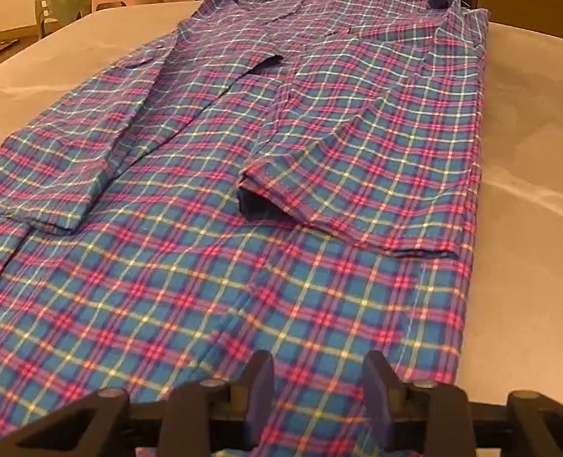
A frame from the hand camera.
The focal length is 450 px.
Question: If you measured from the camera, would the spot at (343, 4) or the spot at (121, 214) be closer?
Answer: spot at (121, 214)

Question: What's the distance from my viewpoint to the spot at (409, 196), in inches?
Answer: 9.0

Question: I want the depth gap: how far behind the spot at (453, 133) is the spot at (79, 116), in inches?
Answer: 2.2

